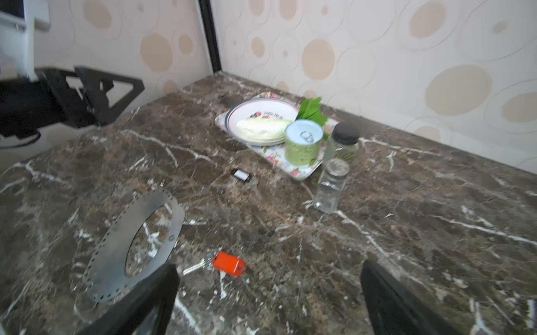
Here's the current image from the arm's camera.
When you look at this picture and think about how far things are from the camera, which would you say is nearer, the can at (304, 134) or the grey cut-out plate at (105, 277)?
the grey cut-out plate
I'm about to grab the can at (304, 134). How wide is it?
Maybe 6.6cm.
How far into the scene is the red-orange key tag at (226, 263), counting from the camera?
It's roughly 27.1cm from the lens.
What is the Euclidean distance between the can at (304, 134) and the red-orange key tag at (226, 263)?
25.2cm or so.
